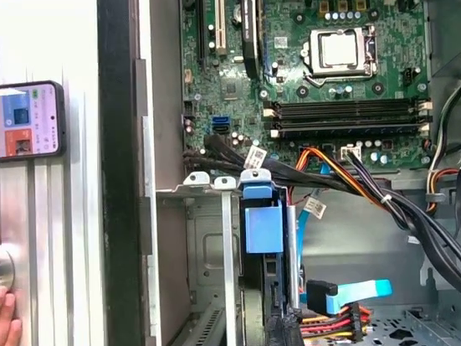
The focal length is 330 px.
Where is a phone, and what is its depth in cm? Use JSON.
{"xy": [29, 109], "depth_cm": 34.1}
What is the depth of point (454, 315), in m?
0.299
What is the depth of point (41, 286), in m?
0.354
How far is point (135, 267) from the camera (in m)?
0.174
